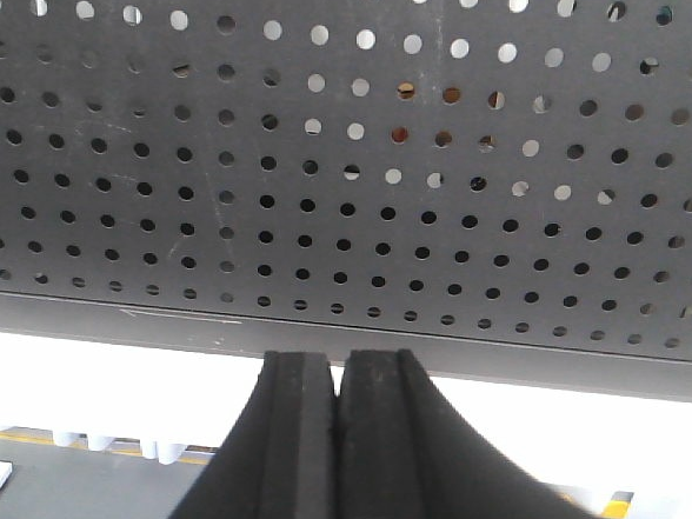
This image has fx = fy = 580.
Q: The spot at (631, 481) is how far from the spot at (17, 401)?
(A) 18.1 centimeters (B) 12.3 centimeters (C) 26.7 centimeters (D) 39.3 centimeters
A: C
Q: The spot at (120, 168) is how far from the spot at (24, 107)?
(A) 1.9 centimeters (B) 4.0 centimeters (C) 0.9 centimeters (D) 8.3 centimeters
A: B
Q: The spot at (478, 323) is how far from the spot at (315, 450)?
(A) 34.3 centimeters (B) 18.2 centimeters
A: B
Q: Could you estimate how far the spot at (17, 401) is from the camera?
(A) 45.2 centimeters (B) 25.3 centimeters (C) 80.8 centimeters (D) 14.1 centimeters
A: B
